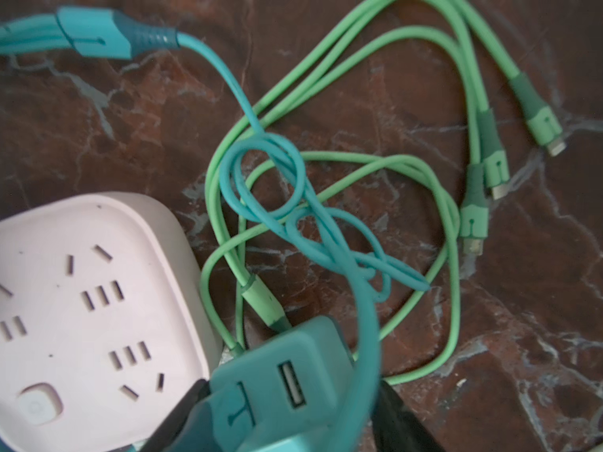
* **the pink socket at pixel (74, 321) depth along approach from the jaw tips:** 0.019 m.
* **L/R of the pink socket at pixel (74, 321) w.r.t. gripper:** Left.
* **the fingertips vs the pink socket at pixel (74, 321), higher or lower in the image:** Lower.
